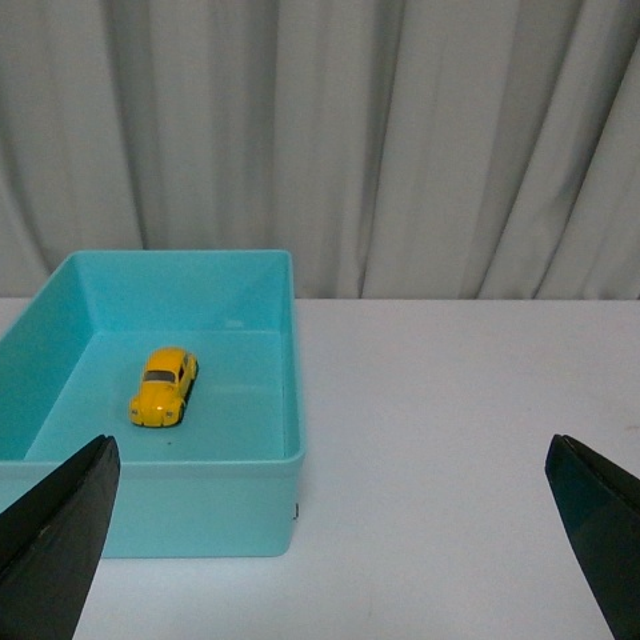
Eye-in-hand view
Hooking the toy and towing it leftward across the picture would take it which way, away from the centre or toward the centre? away from the centre
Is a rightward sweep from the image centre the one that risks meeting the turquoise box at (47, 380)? no
